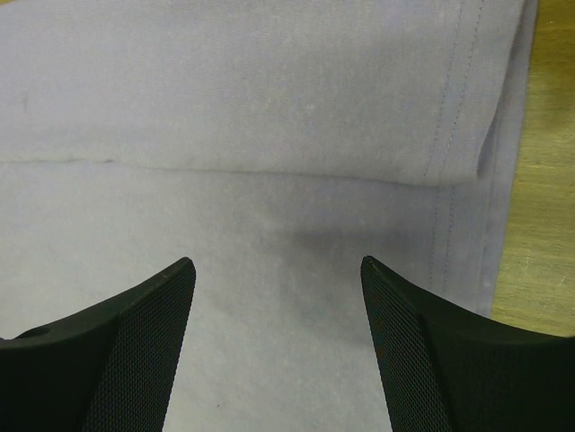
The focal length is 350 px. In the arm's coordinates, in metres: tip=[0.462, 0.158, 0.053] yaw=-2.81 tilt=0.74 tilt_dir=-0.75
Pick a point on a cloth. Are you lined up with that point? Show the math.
Cloth: at (278, 231)
Going straight down, the gripper lands at: (304, 241)
Gap right in the image ~ -0.015 m
Gap up in the image ~ 0.004 m
Image right, in the arm's axes = (cos(yaw), sin(yaw)) = (cos(-2.81), sin(-2.81)) = (-0.946, -0.326)
Image up, in the arm's axes = (-sin(yaw), cos(yaw)) = (0.326, -0.946)
Move = gap right * image right + gap up * image up = -0.015 * (-0.946, -0.326) + 0.004 * (0.326, -0.946) = (0.015, 0.001) m
New position = tip + move = (0.462, 0.158) + (0.015, 0.001) = (0.477, 0.159) m
Distance to move = sqrt(0.015**2 + 0.001**2) = 0.015 m
Lined up (within 0.02 m)? 0.015 < 0.02, so yes
